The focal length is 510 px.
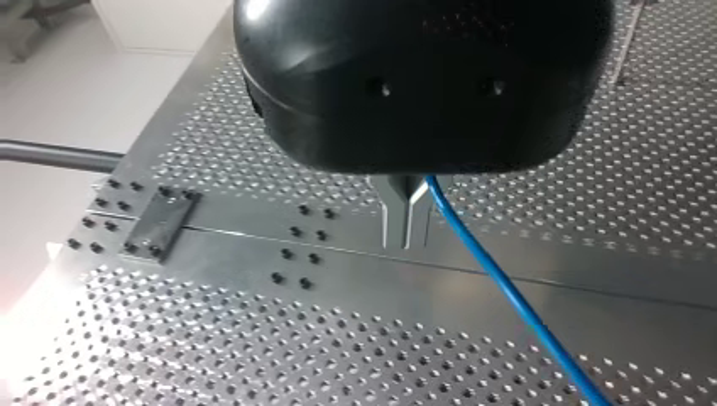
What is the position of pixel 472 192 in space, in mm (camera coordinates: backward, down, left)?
(-565, -30, -119)

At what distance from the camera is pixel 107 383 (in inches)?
18.31

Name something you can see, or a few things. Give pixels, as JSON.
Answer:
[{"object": "cable", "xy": [499, 279]}]

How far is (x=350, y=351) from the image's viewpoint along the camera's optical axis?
0.462m

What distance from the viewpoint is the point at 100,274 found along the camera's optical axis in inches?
21.32

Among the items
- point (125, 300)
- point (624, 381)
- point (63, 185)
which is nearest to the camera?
point (624, 381)

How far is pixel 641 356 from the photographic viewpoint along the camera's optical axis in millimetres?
436

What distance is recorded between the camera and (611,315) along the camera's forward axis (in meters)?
0.461

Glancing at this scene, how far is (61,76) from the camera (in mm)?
1980

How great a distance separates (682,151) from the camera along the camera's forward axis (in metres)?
0.574

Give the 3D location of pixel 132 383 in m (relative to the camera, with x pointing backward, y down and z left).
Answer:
(-0.464, 0.147, 0.208)

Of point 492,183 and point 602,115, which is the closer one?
point 492,183

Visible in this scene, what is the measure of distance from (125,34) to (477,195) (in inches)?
71.31

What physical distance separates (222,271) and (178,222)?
8.9 centimetres

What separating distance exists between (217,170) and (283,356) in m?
0.263

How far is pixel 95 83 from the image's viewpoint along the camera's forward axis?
192.5 cm

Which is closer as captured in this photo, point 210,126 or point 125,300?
point 125,300

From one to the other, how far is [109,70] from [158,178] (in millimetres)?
1615
